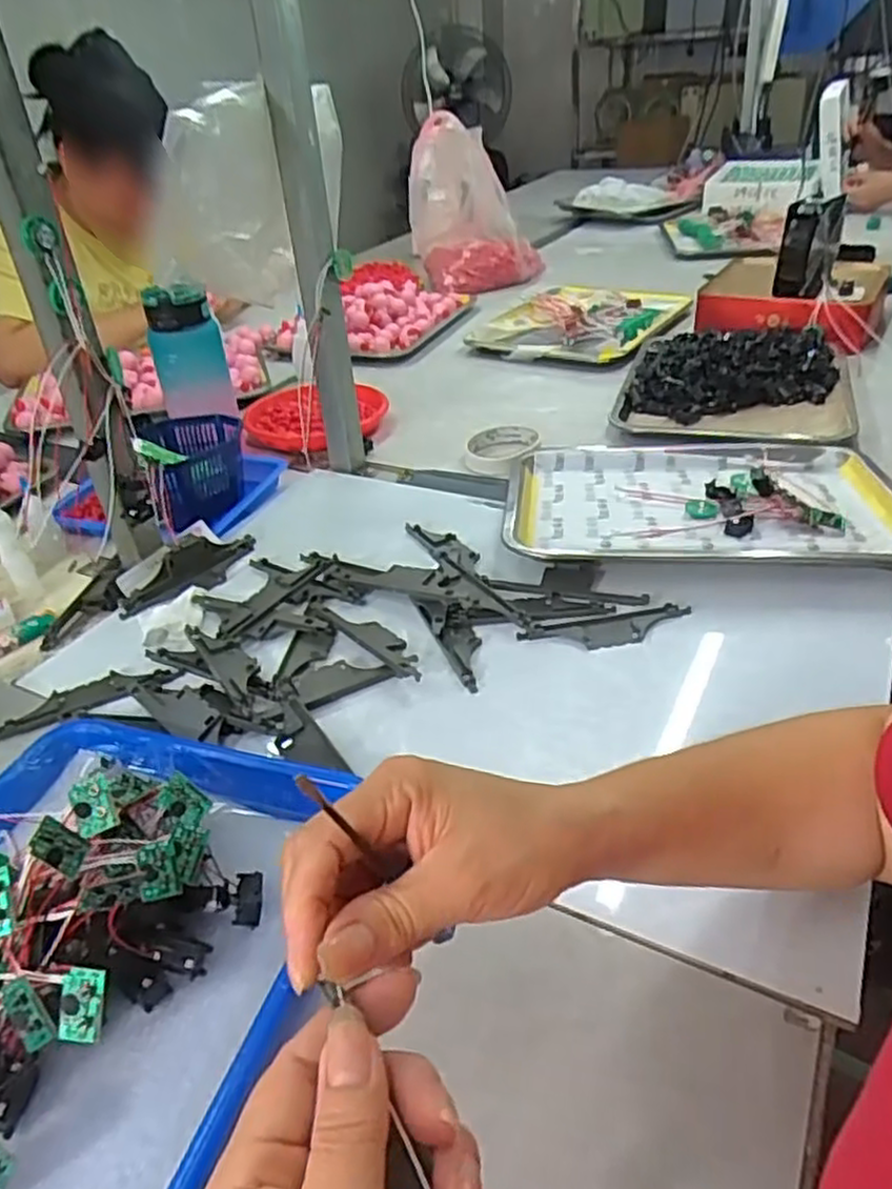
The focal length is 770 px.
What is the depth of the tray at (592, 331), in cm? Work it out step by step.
Edge pixels: (464, 343), (691, 299)
True size ~ 36.1 cm
Size in the image = sqrt((691 - 464)**2 + (343 - 299)**2) = 231 px
Depth = focal length * true size / size in the image = 770 * 36.1 / 231 = 120.3 cm
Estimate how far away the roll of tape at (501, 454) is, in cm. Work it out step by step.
Edge pixels: (465, 446), (538, 445)
True size ~ 8.1 cm
Size in the image = sqrt((538 - 465)**2 + (446 - 445)**2) = 73 px
Depth = focal length * true size / size in the image = 770 * 8.1 / 73 = 85.4 cm
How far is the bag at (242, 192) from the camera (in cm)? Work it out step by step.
Edge pixels: (251, 80), (252, 306)
True size ~ 20.2 cm
Size in the image = sqrt((252 - 251)**2 + (306 - 80)**2) = 226 px
Depth = focal length * true size / size in the image = 770 * 20.2 / 226 = 68.8 cm
